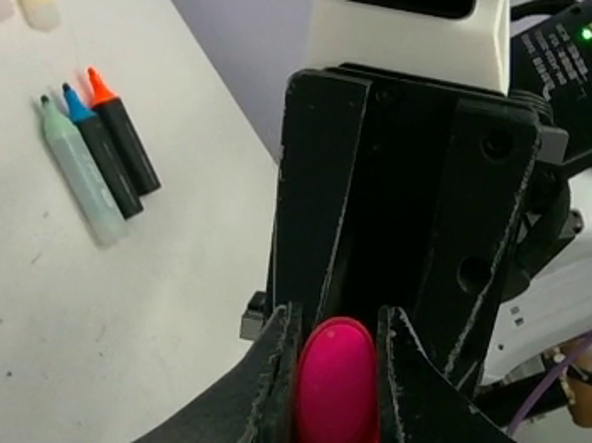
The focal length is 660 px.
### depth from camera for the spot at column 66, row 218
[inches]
The camera is 16.9 in from the spot at column 66, row 218.

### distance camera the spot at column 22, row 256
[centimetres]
Depth: 38.5 cm.

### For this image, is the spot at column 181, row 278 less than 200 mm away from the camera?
Nope

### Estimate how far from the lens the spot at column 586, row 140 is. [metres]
Roughly 0.232 m.

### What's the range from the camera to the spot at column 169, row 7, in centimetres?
69.8 cm or so.

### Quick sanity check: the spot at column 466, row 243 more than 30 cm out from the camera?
Nope

